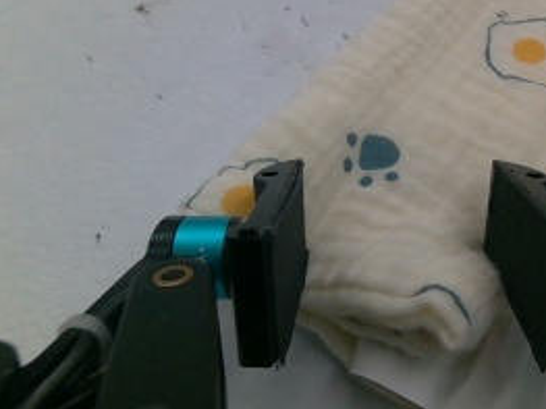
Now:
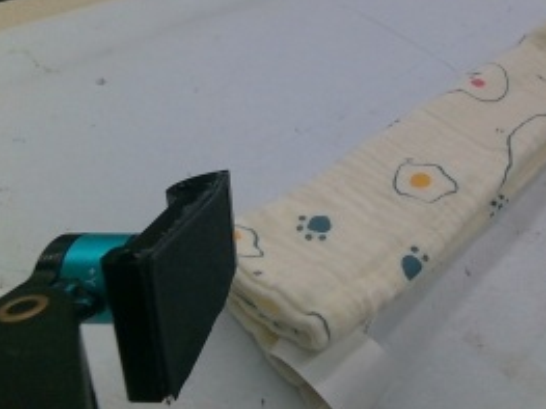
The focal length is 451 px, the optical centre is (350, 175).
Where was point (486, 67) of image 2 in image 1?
out of view
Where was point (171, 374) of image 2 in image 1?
on the gripper
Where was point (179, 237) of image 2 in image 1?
on the gripper
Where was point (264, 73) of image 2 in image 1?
out of view
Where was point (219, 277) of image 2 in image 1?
on the gripper
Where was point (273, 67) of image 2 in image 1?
out of view
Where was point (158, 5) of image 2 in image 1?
out of view
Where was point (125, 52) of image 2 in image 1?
out of view
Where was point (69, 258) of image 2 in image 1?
on the gripper
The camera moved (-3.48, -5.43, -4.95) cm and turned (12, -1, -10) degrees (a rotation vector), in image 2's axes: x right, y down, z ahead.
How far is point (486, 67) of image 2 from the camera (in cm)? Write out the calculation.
Match in image 1: out of view, so can't triangulate
Depth ≈ 29.1 cm
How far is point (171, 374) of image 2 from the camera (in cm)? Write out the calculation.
Match in image 1: it moves with the camera, so can't triangulate
Depth ≈ 7.0 cm
